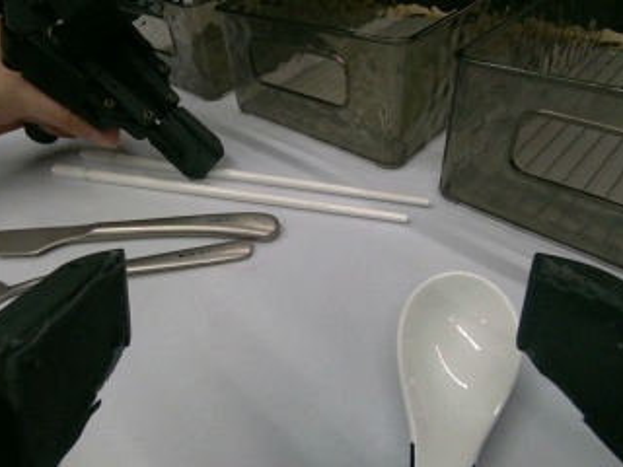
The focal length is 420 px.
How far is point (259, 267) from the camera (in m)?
0.21
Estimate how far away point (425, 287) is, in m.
0.16
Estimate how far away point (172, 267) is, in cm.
21.7
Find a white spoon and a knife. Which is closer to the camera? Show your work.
White spoon: at (460, 355), depth ~ 15.1 cm
Knife: at (250, 226), depth ~ 22.7 cm
Compare the depths: 15.1 < 22.7
Closer to the camera: white spoon
